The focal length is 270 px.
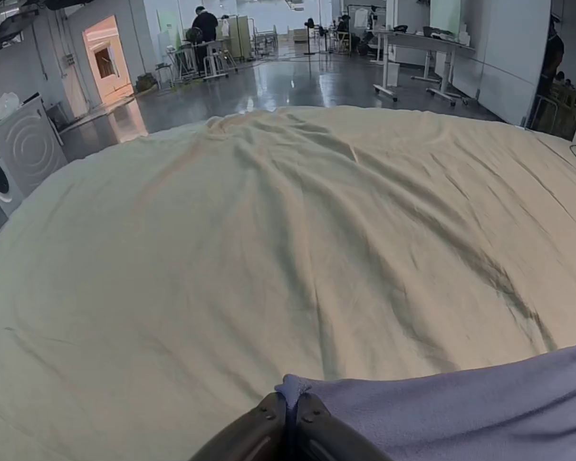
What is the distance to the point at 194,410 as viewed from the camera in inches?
6.30

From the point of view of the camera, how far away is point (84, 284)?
0.274 meters

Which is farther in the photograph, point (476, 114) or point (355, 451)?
point (476, 114)

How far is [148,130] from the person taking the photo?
107.71 inches

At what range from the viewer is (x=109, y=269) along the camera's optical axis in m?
0.288

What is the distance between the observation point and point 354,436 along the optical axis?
0.061 meters

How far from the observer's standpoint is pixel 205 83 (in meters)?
4.330

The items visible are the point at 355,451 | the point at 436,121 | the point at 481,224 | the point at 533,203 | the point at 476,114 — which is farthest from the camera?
the point at 476,114

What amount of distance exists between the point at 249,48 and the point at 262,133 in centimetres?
631.8

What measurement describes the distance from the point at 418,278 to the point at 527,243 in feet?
0.612

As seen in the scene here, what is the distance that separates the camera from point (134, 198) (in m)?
0.413

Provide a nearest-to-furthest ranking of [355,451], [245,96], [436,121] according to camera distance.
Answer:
[355,451] → [436,121] → [245,96]

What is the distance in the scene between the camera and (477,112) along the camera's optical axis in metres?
2.415

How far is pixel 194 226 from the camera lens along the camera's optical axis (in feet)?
1.067

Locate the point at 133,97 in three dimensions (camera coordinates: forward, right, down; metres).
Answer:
(4.986, -3.363, -3.062)

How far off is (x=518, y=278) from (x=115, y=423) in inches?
16.24

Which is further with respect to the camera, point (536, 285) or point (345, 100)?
point (345, 100)

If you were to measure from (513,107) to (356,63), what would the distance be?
131.97 inches

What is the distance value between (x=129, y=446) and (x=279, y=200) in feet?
1.012

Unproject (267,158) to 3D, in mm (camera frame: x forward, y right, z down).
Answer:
(445, -35, -121)

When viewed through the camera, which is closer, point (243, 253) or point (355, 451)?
point (355, 451)

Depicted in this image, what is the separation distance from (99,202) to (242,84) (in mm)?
3918

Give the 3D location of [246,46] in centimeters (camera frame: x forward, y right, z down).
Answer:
(529.0, -96.6, -422.0)
